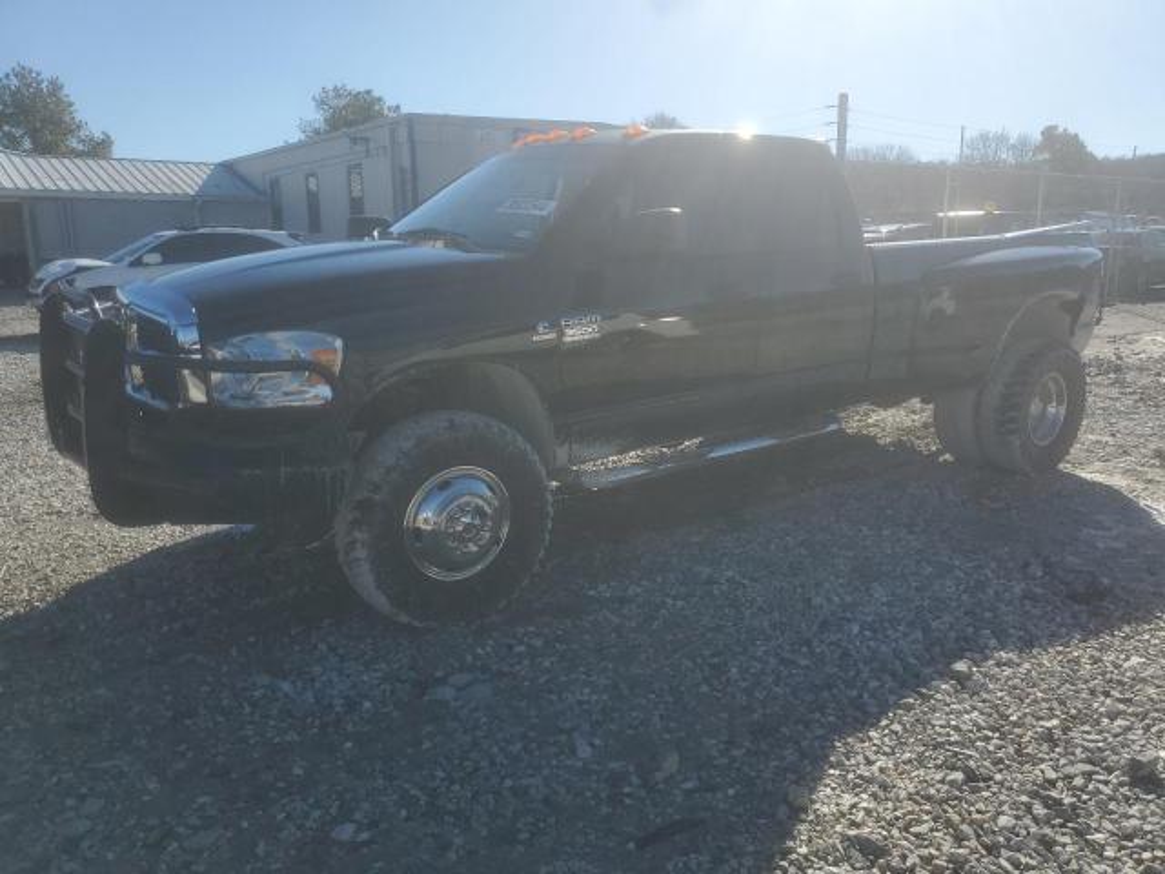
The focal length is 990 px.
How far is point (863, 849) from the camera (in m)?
2.598
